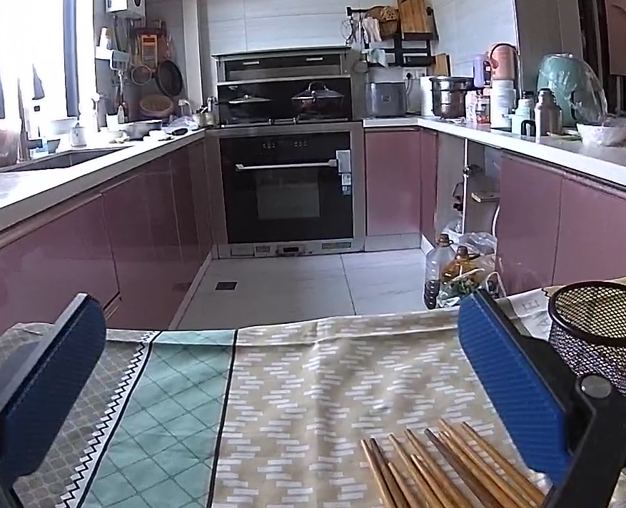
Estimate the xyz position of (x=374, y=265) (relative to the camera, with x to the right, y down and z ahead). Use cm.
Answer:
(34.6, 6.7, 248.5)

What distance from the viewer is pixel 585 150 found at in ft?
3.168

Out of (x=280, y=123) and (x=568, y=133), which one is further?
(x=280, y=123)

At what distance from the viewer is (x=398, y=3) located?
263.4cm

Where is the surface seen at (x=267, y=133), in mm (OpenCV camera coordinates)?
(-256, -674, 2403)

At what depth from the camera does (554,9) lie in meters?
1.593

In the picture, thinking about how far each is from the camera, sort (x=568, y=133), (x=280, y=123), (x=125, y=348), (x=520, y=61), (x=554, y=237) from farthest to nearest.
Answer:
(x=280, y=123)
(x=520, y=61)
(x=568, y=133)
(x=554, y=237)
(x=125, y=348)

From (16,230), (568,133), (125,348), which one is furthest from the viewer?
(568,133)

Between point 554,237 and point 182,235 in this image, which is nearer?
point 554,237

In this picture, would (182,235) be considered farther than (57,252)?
Yes

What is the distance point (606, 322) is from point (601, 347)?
2.67 inches

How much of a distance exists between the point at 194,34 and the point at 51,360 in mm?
3024

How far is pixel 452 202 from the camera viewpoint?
2.077 meters

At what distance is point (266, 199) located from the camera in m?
2.543

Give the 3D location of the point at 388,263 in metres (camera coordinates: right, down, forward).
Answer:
(0.431, 0.061, 2.501)

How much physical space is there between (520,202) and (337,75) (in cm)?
177.0

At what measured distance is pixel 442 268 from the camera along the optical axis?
1837 millimetres

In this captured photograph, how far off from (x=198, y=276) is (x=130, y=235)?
3.163 feet

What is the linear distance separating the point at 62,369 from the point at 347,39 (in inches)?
119.40

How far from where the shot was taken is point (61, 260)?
885mm

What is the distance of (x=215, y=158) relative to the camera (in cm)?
242.8

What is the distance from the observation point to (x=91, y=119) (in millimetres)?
2104

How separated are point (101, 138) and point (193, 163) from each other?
54.0cm
